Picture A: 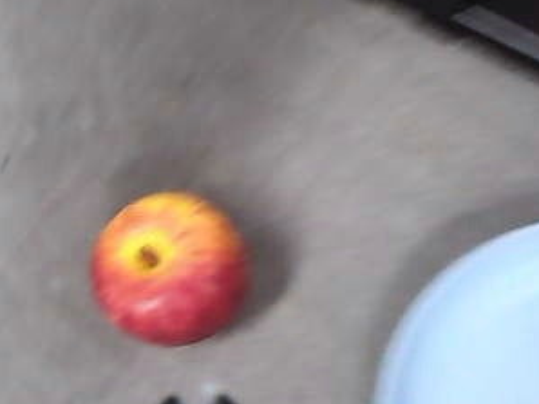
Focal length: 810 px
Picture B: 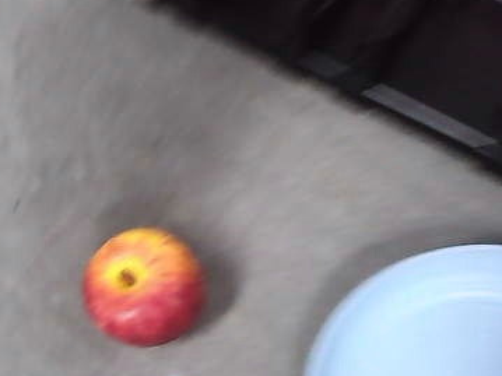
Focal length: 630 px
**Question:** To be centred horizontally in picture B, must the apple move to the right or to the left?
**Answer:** right

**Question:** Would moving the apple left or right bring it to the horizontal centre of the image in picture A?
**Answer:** right

